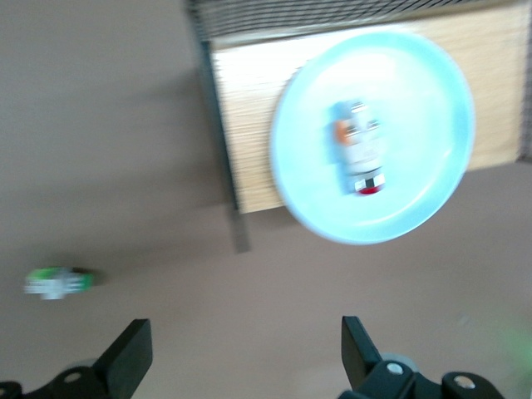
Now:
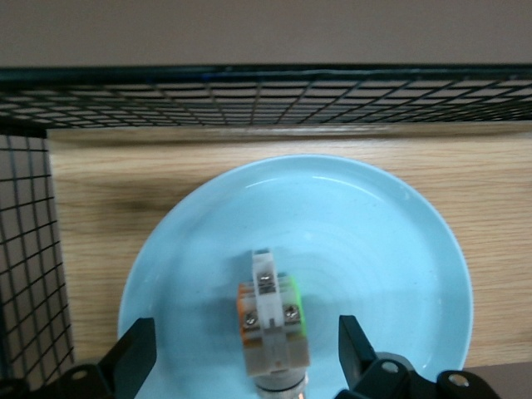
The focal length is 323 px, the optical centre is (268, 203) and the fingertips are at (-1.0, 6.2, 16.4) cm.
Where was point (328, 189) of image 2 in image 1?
[381, 57]
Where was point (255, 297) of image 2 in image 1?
[352, 117]
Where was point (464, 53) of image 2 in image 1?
out of view
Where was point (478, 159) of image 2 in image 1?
[472, 27]
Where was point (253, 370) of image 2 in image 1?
[353, 158]
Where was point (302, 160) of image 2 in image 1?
[365, 37]
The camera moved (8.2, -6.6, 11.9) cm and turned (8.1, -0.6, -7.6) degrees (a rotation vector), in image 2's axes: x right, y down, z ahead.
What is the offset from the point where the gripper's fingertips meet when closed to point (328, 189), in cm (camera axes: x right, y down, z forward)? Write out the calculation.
Same point in image 1: (381, 57)
Lens distortion: small
Corrected for the turn = (381, 57) rotated by (-8.1, 0.6, 7.6) degrees = (394, 124)
Disparity in x = 394 - 328 = 66 px
Pixels from centre = 394 - 268 = 126 px
Depth = (focal length · move right - pixels from centre · move ahead) / disparity = (323 · 8.2 - 126 · 11.9) / 66 = (2648.6 - 1499.4) / 66 = 1149.2 / 66 = 17.4 cm
Right of the camera = (x - centre x) · depth / focal length = (328 - 268) · 17.4 / 323 = 3.2 cm
Down from the camera = (y - centre y) · depth / focal length = (189 - 203) · 17.4 / 323 = -0.8 cm
Offset = (right, down, depth) - fingertips = (3.2, -0.8, 17.4) - (-1.0, 6.2, 16.4) = (4.2, -7.0, 1.0) cm
Would closing now pinch that exact spot? no
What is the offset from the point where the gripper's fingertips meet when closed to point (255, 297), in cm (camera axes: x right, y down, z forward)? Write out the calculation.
Same point in image 1: (352, 117)
Lens distortion: small
Corrected for the turn = (352, 117) rotated by (-8.1, 0.6, 7.6) degrees = (361, 176)
Disparity in y = 176 - 297 = -121 px
Pixels from centre = 176 - 203 = -27 px
Depth = (focal length · move down - pixels from centre · move ahead) / disparity = (323 · (-6.6) - (-27) · 11.9) / (-121) = (-2131.8 - (-321.3)) / (-121) = -1810.5 / (-121) = 15.0 cm
Right of the camera = (x - centre x) · depth / focal length = (255 - 268) · 15.0 / 323 = -0.6 cm
Down from the camera = (y - centre y) · depth / focal length = (297 - 203) · 15.0 / 323 = 4.4 cm
Offset = (right, down, depth) - fingertips = (-0.6, 4.4, 15.0) - (-1.0, 6.2, 16.4) = (0.4, -1.8, -1.4) cm
Would closing now pinch that exact spot? no
